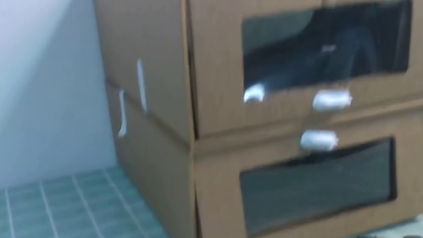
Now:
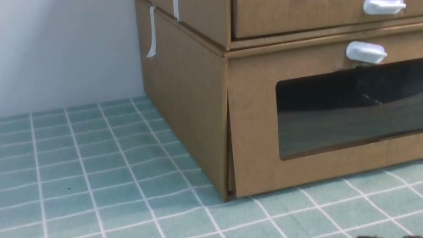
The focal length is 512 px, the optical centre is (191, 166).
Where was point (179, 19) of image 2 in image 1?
[146, 110]
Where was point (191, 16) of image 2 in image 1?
[157, 109]
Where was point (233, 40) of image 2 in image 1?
[197, 139]
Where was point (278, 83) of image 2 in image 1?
[241, 172]
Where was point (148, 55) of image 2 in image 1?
[119, 133]
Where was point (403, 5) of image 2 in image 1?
[349, 100]
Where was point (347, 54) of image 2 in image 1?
[302, 144]
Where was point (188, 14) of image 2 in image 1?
[155, 107]
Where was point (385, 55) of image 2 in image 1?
[336, 141]
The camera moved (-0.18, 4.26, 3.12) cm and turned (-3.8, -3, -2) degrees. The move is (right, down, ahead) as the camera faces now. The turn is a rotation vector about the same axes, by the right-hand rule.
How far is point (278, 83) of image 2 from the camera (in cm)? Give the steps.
Match in image 1: (241, 172)
Lens distortion: small
Without the rotation = (241, 172) rotated by (3.8, 3, 2) degrees = (269, 140)
Shift in y = 140 − 83 = 57 px
Pixels from centre = 140 − 166 = -26 px
Depth = (focal length × move down − pixels from centre × move ahead) / shift = (512 × 4.26 − (-26) × 3.12) / 57 = (2181.12 − (-81.12)) / 57 = 2262.24 / 57 = 39.7 cm
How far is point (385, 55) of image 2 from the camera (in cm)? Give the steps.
Match in image 1: (336, 141)
Lens distortion: small
Without the rotation = (336, 141) rotated by (3.8, 3, 2) degrees = (368, 112)
Shift in y = 112 − 55 = 57 px
Pixels from centre = 112 − 166 = -54 px
Depth = (focal length × move down − pixels from centre × move ahead) / shift = (512 × 4.26 − (-54) × 3.12) / 57 = (2181.12 − (-168.48)) / 57 = 2349.6 / 57 = 41.2 cm
